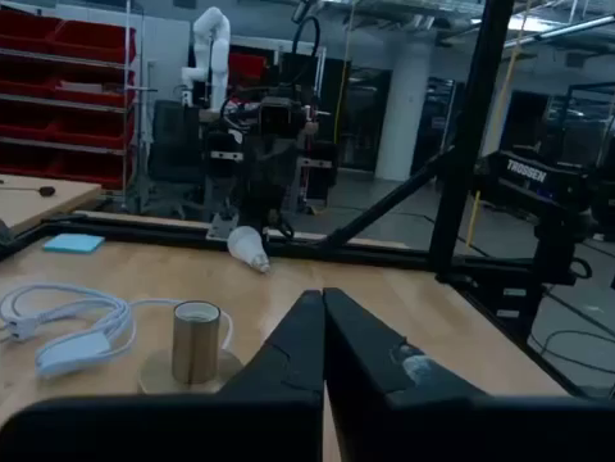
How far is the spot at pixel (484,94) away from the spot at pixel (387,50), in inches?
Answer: 201.6
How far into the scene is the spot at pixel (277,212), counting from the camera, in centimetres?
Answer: 74.8
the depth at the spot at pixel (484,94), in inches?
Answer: 28.0
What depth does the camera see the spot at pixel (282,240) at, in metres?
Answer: 0.794
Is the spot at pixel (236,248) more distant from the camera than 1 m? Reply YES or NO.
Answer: NO.
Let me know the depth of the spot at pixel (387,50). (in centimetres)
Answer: 534.5
